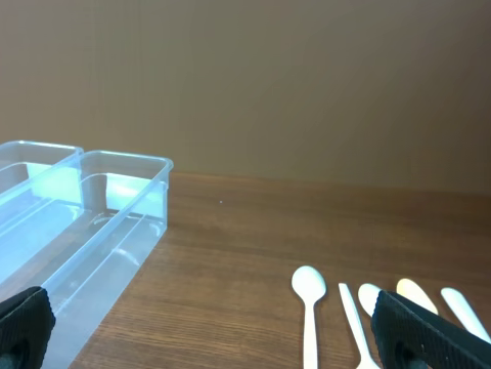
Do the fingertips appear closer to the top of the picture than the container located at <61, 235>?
no
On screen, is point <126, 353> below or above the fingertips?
below
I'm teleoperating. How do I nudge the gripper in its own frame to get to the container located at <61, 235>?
20.4 cm to the left, 17.8 cm down, 30.4 cm forward
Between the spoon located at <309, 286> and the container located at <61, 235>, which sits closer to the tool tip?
the spoon
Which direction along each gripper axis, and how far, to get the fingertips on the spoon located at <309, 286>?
10.6 cm to the right, 18.2 cm down, 21.2 cm forward
